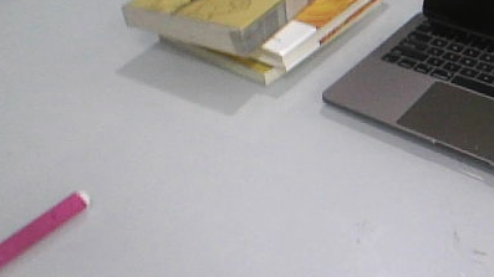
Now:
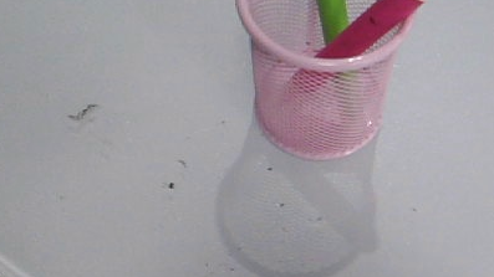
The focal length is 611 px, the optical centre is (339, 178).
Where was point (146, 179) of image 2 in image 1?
out of view
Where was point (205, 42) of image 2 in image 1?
out of view
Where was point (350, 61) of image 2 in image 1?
out of view
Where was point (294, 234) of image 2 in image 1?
out of view
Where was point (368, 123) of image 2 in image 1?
out of view
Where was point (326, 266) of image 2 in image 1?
out of view
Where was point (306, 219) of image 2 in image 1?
out of view
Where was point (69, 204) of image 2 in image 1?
out of view
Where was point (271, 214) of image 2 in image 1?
out of view
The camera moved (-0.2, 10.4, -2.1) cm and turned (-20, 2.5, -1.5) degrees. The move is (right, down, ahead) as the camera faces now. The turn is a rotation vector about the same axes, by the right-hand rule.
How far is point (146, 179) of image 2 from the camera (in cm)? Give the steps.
Match in image 1: out of view, so can't triangulate
Depth ≈ 36.0 cm
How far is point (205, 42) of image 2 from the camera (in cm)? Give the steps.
Match in image 1: out of view, so can't triangulate
Depth ≈ 40.8 cm
